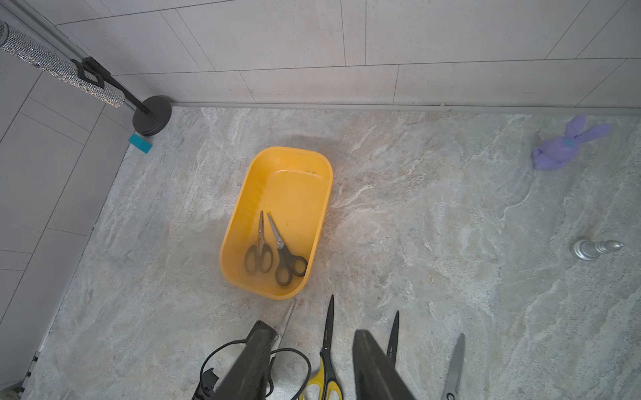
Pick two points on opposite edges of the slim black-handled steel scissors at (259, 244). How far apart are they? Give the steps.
Actual size ≈ 9.4 cm
Edges: (259, 220), (259, 269)
Apparent size = 269 - 220 = 49 px
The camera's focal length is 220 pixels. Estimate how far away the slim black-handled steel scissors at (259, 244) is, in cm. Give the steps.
Depth = focal length · actual size / apparent size = 220 · 9.4 / 49 = 42.2 cm
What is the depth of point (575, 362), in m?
0.30
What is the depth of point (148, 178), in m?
0.59
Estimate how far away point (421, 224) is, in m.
0.40
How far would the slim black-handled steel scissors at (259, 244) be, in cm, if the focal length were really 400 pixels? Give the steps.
Depth = focal length · actual size / apparent size = 400 · 9.4 / 49 = 76.7 cm
